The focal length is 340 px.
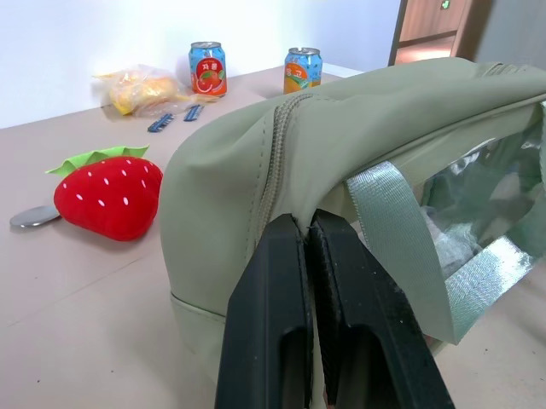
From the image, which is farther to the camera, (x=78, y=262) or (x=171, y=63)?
(x=171, y=63)

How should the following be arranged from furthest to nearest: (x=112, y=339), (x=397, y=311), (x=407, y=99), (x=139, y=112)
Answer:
(x=139, y=112), (x=112, y=339), (x=407, y=99), (x=397, y=311)

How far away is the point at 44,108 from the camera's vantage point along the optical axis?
0.498 m

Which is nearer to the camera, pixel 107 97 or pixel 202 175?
pixel 202 175

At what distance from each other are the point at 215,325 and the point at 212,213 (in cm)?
4.9

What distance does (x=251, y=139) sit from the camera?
0.111 meters

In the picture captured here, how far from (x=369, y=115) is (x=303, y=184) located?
32mm

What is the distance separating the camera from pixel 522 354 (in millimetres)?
214

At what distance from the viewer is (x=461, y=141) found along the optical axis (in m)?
0.121

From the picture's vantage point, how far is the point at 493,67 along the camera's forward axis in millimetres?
150

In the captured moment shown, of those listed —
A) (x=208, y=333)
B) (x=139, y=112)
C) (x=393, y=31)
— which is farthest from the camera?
(x=393, y=31)

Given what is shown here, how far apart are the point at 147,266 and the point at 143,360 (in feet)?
0.269

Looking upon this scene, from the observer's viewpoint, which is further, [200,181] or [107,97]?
[107,97]

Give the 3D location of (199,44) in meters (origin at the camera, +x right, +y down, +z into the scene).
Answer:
(-0.128, -0.276, 0.571)

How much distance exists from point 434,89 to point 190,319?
0.428 feet

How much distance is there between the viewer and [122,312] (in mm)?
232

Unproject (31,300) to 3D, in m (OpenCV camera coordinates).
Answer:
(-0.173, 0.068, 0.237)

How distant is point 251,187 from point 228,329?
60 millimetres

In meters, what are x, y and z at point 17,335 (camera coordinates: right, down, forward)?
(-0.166, 0.084, 0.214)

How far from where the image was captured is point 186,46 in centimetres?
62.0

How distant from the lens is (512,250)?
0.165 m

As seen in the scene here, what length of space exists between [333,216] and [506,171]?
0.131 metres

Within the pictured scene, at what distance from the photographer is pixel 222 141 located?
0.122 metres
